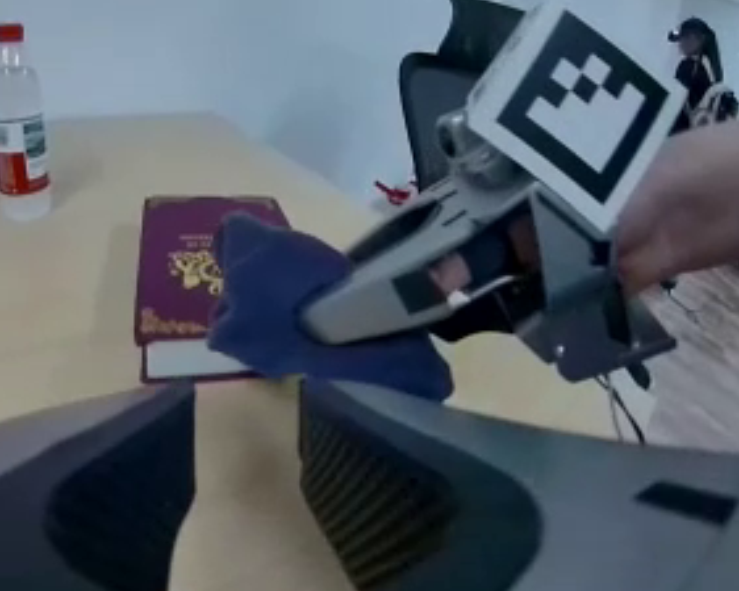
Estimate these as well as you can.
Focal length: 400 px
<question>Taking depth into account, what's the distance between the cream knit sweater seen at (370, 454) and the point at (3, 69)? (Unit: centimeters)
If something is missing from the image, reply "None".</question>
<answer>None</answer>
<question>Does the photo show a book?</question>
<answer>yes</answer>
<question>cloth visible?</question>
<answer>yes</answer>
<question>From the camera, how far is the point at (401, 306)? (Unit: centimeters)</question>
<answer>18</answer>
